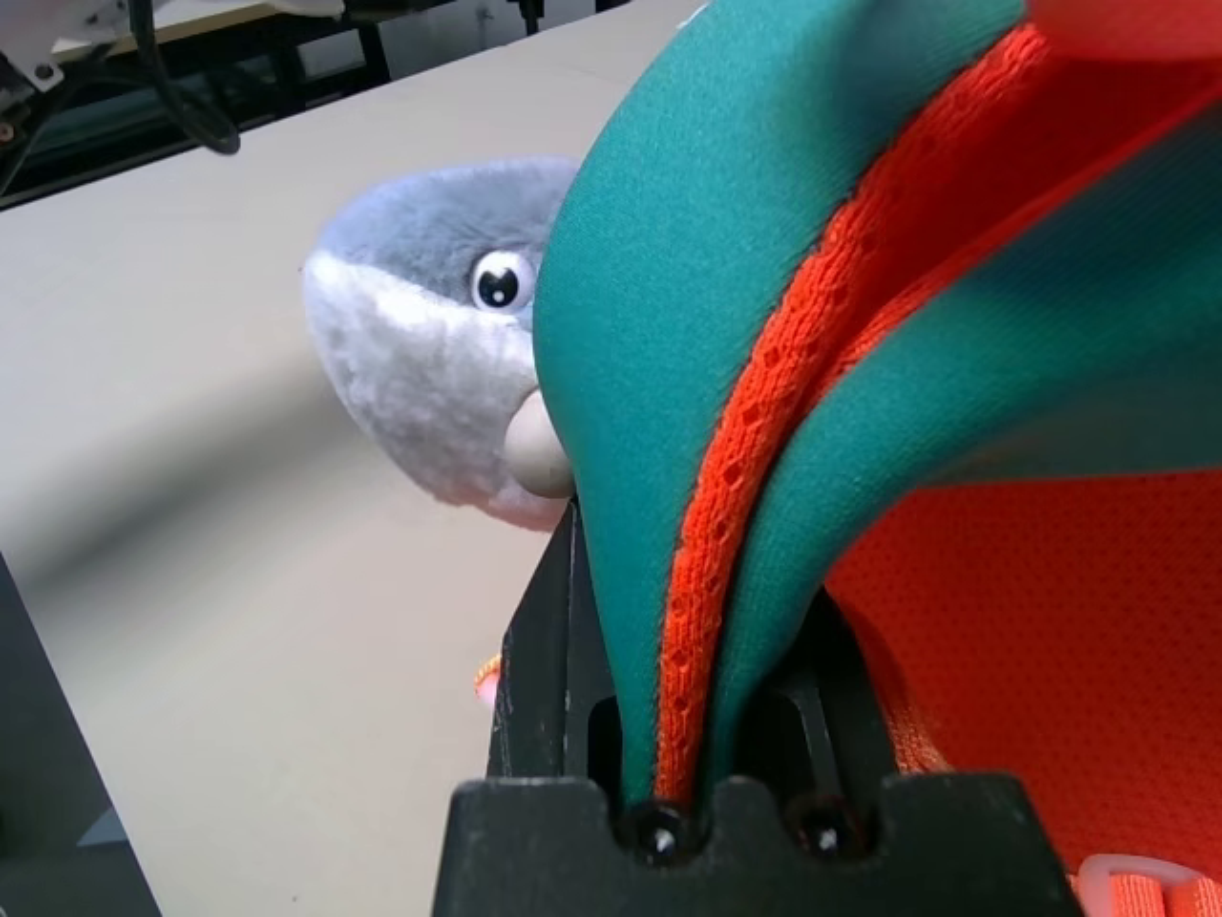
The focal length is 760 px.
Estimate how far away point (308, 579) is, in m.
0.306
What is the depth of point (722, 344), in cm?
6.5
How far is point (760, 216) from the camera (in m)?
0.064
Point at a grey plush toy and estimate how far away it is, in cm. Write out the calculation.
Location: (417, 277)
Opposite edges: (430, 492), (440, 173)
Apparent span = sqrt((440 - 430)^2 + (492 - 173)^2) = 319 px
Real span ≈ 5.1 cm
Distance = focal length * real span / apparent span = 760 * 5.1 / 319 = 12.2 cm
